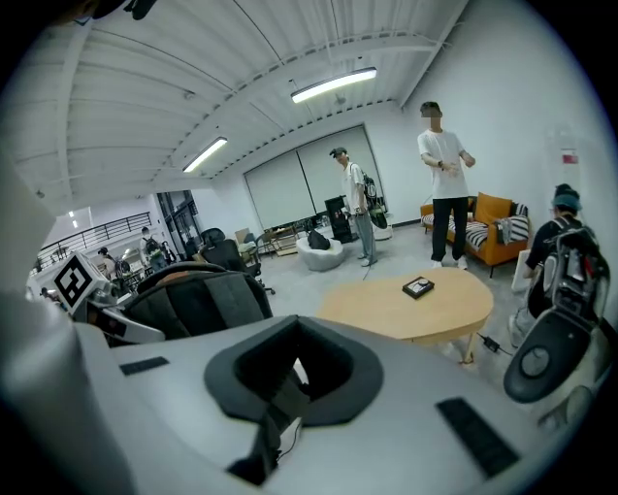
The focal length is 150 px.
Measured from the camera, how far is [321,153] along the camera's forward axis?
123.85 inches

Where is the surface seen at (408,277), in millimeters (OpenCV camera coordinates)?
(632, 187, 822)

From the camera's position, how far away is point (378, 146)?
105.70 inches

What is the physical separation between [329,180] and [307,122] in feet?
4.684

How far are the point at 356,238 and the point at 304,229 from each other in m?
1.357

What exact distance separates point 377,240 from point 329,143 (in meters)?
2.492

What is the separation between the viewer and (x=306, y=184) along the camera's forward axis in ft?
11.338

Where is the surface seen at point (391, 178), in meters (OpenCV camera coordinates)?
(1.832, -1.529, 2.841)

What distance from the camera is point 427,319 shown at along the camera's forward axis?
511 mm

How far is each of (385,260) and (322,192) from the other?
88.67 inches

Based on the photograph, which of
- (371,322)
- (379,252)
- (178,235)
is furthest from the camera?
(178,235)

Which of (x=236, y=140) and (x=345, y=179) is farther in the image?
(x=236, y=140)

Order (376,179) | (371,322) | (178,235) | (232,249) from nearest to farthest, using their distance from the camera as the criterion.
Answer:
(371,322)
(232,249)
(376,179)
(178,235)

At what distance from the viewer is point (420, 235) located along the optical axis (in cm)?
231.9

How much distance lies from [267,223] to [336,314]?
367.6 centimetres

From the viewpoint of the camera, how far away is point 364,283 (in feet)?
3.078

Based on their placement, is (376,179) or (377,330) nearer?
(377,330)

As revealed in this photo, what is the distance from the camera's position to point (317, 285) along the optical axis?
6.194ft

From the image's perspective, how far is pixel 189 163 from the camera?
6.332ft

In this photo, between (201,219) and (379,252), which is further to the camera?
(201,219)

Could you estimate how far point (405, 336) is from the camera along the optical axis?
19.38 inches

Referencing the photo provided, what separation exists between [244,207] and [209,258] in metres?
2.809

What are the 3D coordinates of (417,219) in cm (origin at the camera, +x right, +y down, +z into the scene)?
(250.6, -63.2, 293.1)
